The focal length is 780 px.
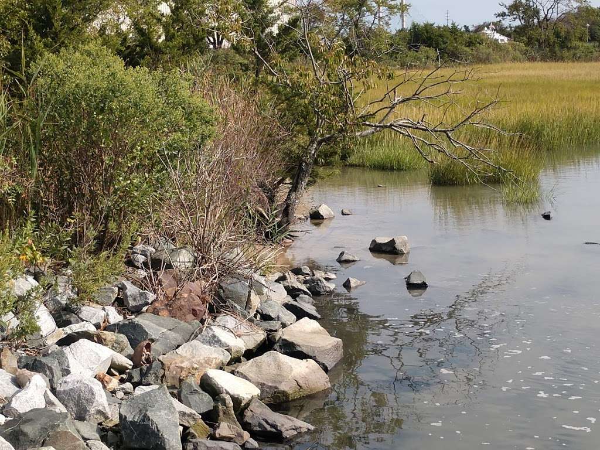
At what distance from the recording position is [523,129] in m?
17.5

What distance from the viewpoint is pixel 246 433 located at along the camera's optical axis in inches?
176

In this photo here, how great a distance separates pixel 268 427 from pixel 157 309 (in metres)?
1.83

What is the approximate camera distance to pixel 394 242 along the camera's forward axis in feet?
29.4

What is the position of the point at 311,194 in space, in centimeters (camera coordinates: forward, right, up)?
(1326, 19, 51)

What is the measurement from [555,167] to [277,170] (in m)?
7.58

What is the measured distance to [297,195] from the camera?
9.49m

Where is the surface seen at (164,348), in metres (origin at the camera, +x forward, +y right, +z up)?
(5.39, -0.94, -0.85)

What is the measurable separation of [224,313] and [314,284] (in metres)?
1.52

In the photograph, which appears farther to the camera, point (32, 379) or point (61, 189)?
point (61, 189)

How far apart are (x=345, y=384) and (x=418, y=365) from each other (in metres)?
0.59

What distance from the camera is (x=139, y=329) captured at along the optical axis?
550cm

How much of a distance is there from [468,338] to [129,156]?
3.10 metres

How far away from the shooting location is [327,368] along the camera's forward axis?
5.53m

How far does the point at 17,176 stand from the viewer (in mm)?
6270

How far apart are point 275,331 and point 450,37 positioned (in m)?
39.6

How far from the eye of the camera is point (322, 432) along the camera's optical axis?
15.1 ft

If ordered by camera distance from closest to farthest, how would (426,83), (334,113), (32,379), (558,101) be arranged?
(32,379) < (334,113) < (558,101) < (426,83)

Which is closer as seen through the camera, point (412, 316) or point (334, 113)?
point (412, 316)

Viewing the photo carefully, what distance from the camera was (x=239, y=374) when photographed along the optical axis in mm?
5203

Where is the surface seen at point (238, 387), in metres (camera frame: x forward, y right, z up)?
(4.86, -0.38, -1.01)

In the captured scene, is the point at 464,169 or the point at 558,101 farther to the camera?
the point at 558,101

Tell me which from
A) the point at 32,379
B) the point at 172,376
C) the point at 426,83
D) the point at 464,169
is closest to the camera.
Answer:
the point at 32,379
